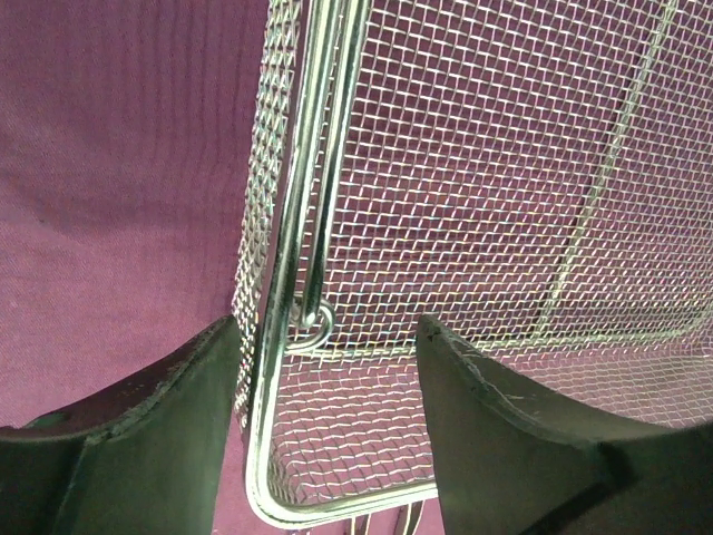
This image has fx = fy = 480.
**checking depth order, the surface at (270, 386) or the surface at (394, 376) nearer the camera?**
The surface at (270, 386)

**From the camera, how far is the surface at (105, 142)?**
14.3 cm

**Depth to the surface at (386, 422), please.**
20.1 cm

**If I drew a straight line from the surface at (105, 142) to the surface at (386, 422), how long would it be?**
14.9 cm

**Is the surface at (226, 136) farther from the camera than the surface at (652, 143), or is it the other way around?**
The surface at (652, 143)

